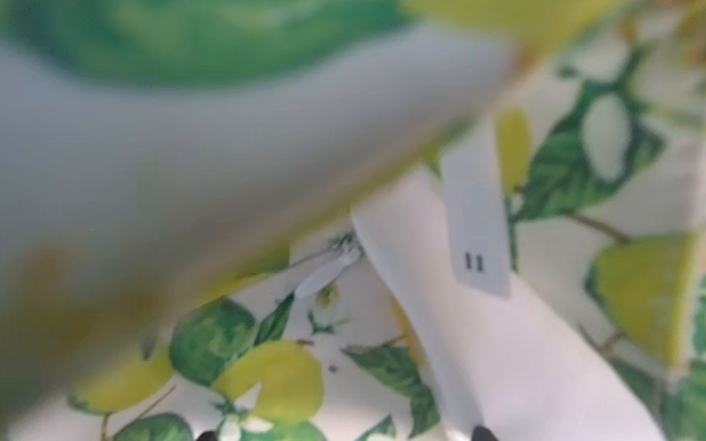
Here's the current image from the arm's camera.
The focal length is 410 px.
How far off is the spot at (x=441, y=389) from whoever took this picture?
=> 110 millimeters
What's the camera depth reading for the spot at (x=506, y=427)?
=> 108 millimeters
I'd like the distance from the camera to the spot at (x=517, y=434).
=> 108 millimeters
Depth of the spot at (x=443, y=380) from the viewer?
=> 108 millimeters
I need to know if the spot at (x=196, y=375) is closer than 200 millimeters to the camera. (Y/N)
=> Y
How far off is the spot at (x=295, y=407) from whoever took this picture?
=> 115 millimeters
